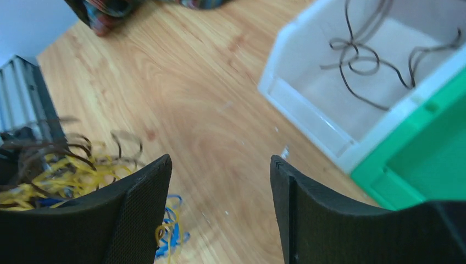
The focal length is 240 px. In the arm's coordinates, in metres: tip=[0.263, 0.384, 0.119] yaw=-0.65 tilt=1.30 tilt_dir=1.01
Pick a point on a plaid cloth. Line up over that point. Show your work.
Plaid cloth: pixel (102, 14)
Spot straight below the gripper: (255, 190)
Error right in the picture ~ -0.224 m
Error up in the picture ~ 0.273 m
Picture right, in the arm's axes = (cos(yaw), sin(yaw)) = (cos(-0.65), sin(-0.65)) = (0.796, -0.605)
Picture up, in the arm's axes = (-sin(yaw), cos(yaw)) = (0.605, 0.796)
Move = error right * picture right + error up * picture up = -0.224 * (0.796, -0.605) + 0.273 * (0.605, 0.796) = (-0.013, 0.353) m
Target = tip + move = (0.263, 0.384) + (-0.013, 0.353) = (0.250, 0.737) m
Length of the move = sqrt((-0.013)**2 + 0.353**2) = 0.353 m
Already lined up (within 0.02 m)? 0.353 >= 0.02, so no
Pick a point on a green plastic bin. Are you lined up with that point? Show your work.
Green plastic bin: pixel (411, 172)
Spot straight below the gripper: (255, 190)
Error right in the picture ~ 0.140 m
Error up in the picture ~ 0.007 m
Picture right, in the arm's axes = (cos(yaw), sin(yaw)) = (cos(-0.65), sin(-0.65)) = (0.796, -0.605)
Picture up, in the arm's axes = (-sin(yaw), cos(yaw)) = (0.605, 0.796)
Move = error right * picture right + error up * picture up = 0.140 * (0.796, -0.605) + 0.007 * (0.605, 0.796) = (0.116, -0.079) m
Target = tip + move = (0.263, 0.384) + (0.116, -0.079) = (0.379, 0.305) m
Length of the move = sqrt(0.116**2 + (-0.079)**2) = 0.140 m
Lined up (within 0.02 m)? 0.140 >= 0.02, so no
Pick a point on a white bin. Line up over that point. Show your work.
White bin: pixel (326, 100)
Spot straight below the gripper: (255, 190)
Error right in the picture ~ 0.081 m
Error up in the picture ~ 0.090 m
Picture right, in the arm's axes = (cos(yaw), sin(yaw)) = (cos(-0.65), sin(-0.65)) = (0.796, -0.605)
Picture up, in the arm's axes = (-sin(yaw), cos(yaw)) = (0.605, 0.796)
Move = error right * picture right + error up * picture up = 0.081 * (0.796, -0.605) + 0.090 * (0.605, 0.796) = (0.119, 0.023) m
Target = tip + move = (0.263, 0.384) + (0.119, 0.023) = (0.382, 0.407) m
Length of the move = sqrt(0.119**2 + 0.023**2) = 0.121 m
Already lined up (within 0.02 m)? 0.121 >= 0.02, so no
